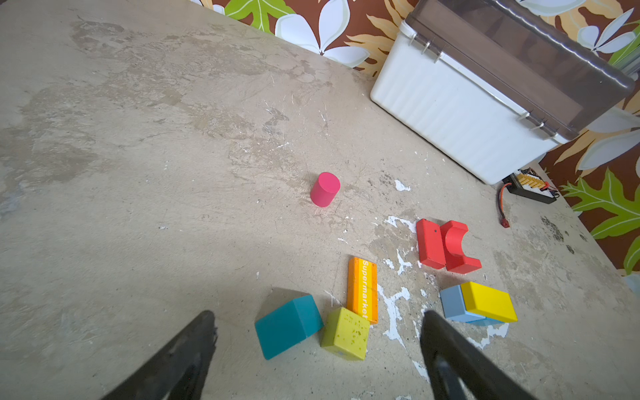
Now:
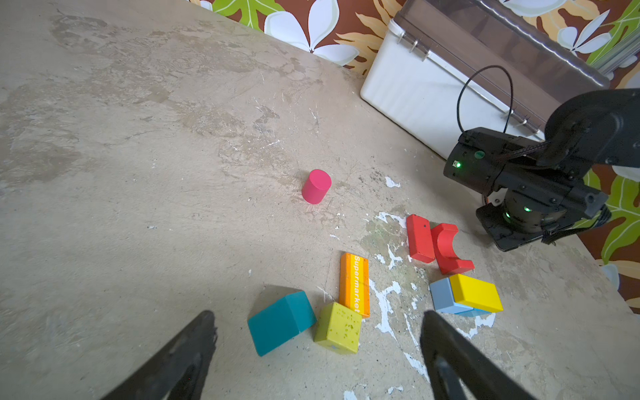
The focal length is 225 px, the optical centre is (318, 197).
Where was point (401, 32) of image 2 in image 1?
[413, 33]
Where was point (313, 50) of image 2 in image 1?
[323, 52]
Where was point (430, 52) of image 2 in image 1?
[442, 53]
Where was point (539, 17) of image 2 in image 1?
[558, 16]
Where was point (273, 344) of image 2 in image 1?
[280, 347]
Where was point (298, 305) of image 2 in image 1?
[305, 309]
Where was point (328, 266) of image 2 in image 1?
[335, 270]
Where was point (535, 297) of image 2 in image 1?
[552, 307]
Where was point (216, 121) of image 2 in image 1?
[226, 123]
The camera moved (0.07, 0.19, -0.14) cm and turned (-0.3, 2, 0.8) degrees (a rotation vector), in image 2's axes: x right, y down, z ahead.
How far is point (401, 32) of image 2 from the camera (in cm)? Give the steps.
Same point in image 1: (413, 33)
Lens distortion: small, but non-square pixels can throw off triangulation
Estimated depth ~ 37.3 cm
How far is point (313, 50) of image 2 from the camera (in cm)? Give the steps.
Same point in image 1: (323, 52)
Lens distortion: small, but non-square pixels can throw off triangulation
Estimated depth ~ 55.0 cm
